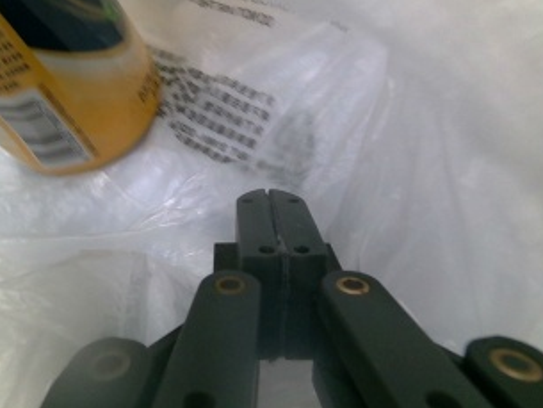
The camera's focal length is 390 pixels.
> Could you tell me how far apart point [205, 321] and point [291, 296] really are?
About 26 mm.
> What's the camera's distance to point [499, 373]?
About 60 mm.
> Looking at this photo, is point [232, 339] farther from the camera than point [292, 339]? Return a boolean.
False
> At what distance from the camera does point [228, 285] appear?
About 76 mm.
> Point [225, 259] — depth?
About 91 mm.
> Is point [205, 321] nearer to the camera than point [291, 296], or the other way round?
Point [205, 321].
